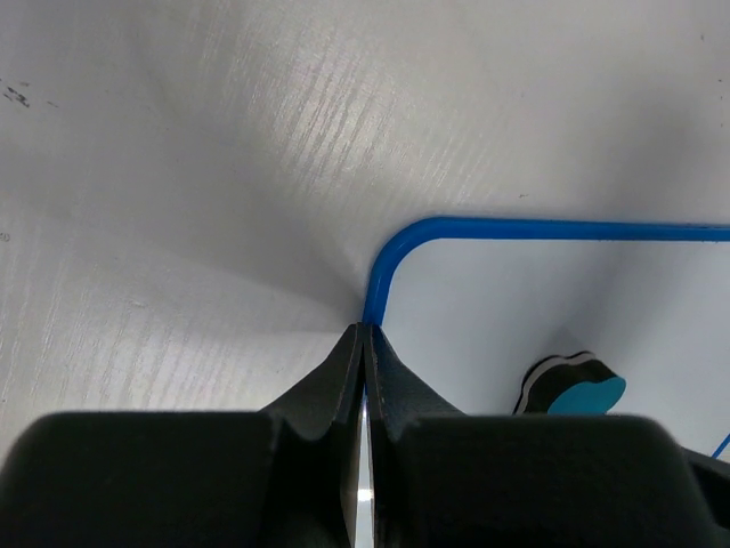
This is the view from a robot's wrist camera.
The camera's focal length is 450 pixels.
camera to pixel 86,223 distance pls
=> about 10.9 cm
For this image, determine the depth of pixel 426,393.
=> about 8.7 cm
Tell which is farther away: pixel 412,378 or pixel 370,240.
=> pixel 370,240
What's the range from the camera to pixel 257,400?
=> about 15.5 cm
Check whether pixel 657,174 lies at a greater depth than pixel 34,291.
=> yep
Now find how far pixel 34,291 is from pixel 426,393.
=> about 10.1 cm
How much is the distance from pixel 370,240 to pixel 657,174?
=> about 11.3 cm
